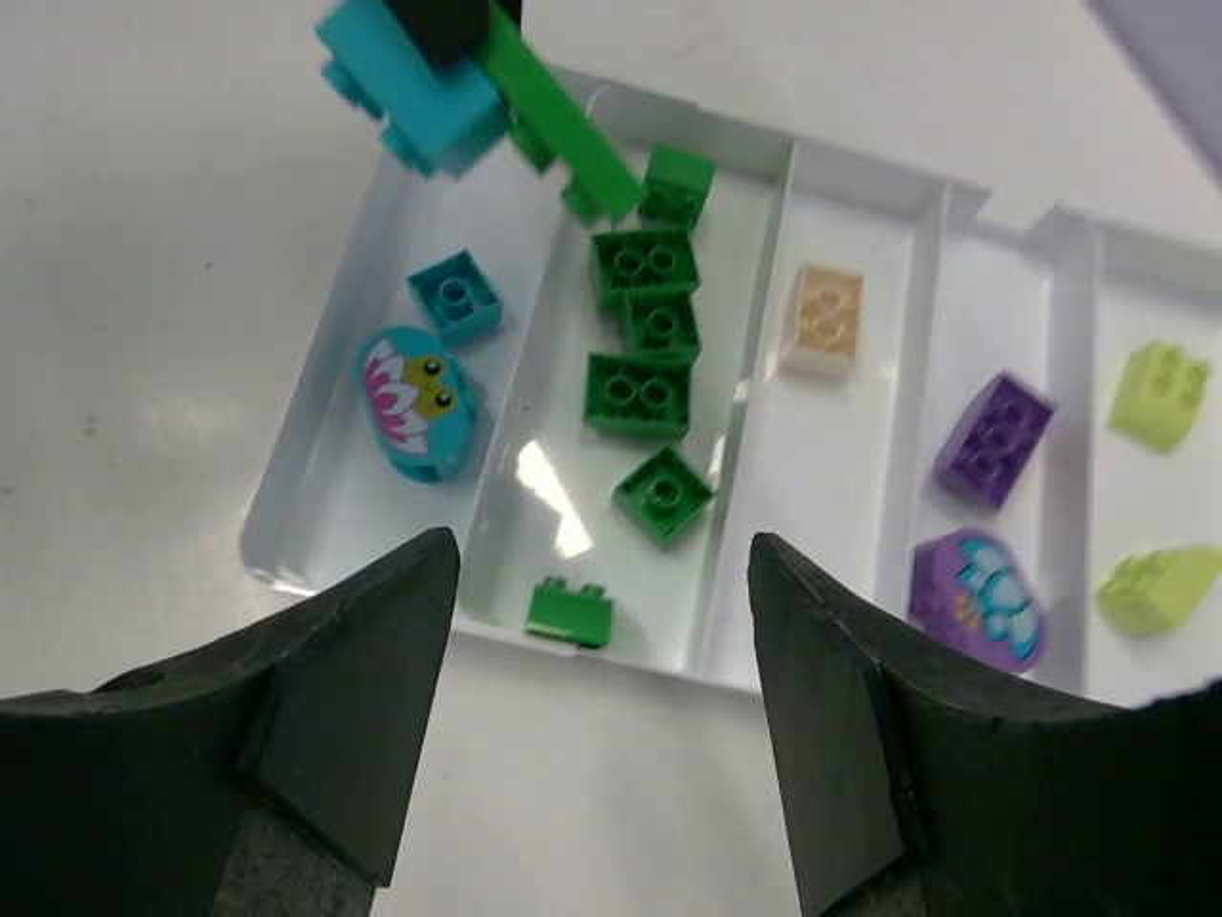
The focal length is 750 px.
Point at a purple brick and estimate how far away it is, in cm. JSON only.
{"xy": [993, 436], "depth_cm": 35.8}
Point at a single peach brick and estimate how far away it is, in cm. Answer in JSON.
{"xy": [825, 316], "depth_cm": 35.8}
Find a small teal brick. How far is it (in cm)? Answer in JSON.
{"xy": [459, 297], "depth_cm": 34.8}
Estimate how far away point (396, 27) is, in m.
0.14
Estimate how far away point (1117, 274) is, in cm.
40.4
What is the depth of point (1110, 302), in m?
0.41
